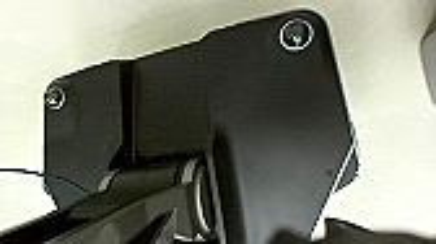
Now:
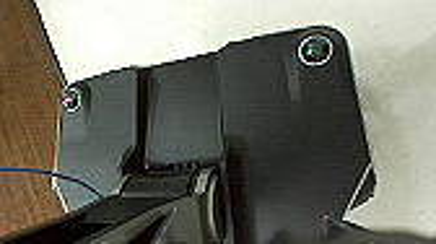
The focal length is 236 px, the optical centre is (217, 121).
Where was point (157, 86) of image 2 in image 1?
[141, 80]
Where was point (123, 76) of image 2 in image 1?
[105, 71]
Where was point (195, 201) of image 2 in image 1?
[182, 191]
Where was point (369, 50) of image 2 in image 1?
[353, 34]
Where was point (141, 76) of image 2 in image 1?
[124, 70]
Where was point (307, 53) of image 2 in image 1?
[288, 38]
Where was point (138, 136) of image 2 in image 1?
[125, 131]
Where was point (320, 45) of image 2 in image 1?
[300, 29]
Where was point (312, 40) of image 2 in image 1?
[292, 24]
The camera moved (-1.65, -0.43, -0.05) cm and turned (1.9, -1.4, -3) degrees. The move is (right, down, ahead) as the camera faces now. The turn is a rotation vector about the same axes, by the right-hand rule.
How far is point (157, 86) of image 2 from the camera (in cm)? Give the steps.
Same point in image 1: (141, 80)
Lens distortion: small
Corrected for the turn = (141, 80) rotated by (-1.9, 1.4, 3) degrees = (150, 85)
Parallax in x = 150 − 157 = -7 px, too small to triangulate
Depth by eye ≈ 54.4 cm
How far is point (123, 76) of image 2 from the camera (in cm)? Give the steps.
Same point in image 1: (105, 71)
Lens distortion: small
Corrected for the turn = (105, 71) rotated by (-1.9, 1.4, 3) degrees = (115, 74)
Parallax in x = 115 − 123 = -8 px, too small to triangulate
Depth by eye ≈ 53.0 cm
